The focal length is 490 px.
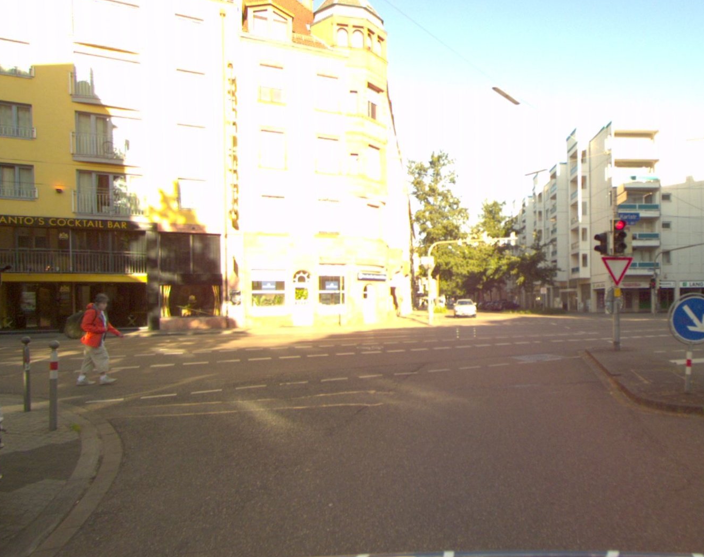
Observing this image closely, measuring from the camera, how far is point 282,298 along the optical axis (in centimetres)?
2908

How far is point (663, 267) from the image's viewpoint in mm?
41471

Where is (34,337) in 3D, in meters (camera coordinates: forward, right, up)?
(24.64, -13.50, -2.75)

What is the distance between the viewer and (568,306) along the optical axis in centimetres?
5550

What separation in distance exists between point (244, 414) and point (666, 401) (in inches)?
236

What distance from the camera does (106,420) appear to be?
773 cm

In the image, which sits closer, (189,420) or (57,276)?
(189,420)

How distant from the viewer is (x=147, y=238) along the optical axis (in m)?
26.4

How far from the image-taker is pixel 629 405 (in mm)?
6067

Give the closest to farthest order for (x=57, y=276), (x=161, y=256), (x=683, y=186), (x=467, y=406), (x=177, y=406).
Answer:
(x=467, y=406), (x=177, y=406), (x=57, y=276), (x=161, y=256), (x=683, y=186)

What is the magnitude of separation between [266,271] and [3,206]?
11.2 metres

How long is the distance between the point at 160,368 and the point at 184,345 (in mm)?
6635

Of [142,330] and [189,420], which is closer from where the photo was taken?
[189,420]

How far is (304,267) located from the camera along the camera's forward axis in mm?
28263

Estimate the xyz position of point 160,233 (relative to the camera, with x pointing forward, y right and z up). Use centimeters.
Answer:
(2681, -907, 212)

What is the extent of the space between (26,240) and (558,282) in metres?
54.8

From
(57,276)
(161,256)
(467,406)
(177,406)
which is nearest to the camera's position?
(467,406)

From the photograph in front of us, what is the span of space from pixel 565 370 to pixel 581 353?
296cm

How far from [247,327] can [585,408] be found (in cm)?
2268

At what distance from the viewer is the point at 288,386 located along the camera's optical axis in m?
9.32

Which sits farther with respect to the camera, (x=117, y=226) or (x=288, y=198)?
(x=288, y=198)

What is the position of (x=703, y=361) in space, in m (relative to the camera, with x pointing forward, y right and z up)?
(10.12, 8.44, -1.96)

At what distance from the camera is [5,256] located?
25.5 metres
